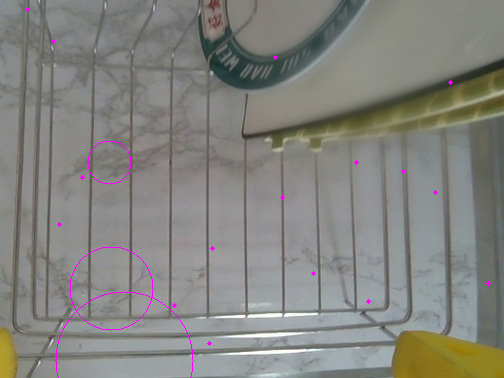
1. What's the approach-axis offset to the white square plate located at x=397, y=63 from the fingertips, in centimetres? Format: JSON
{"answer_cm": 14.9}
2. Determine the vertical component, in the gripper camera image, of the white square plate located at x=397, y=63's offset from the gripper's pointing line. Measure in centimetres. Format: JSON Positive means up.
{"up_cm": 5.4}
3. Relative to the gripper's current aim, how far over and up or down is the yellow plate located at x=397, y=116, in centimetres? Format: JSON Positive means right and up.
{"right_cm": 11.5, "up_cm": 2.3}
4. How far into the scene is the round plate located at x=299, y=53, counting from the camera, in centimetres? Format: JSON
{"answer_cm": 23.6}
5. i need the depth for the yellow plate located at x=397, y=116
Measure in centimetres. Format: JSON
{"answer_cm": 22.7}
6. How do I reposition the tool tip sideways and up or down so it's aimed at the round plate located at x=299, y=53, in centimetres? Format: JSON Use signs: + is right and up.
{"right_cm": 5.8, "up_cm": 5.7}
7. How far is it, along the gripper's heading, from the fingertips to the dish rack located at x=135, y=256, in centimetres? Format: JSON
{"answer_cm": 19.7}
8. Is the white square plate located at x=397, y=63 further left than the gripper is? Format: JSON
{"answer": false}
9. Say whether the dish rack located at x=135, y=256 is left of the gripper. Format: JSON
{"answer": true}
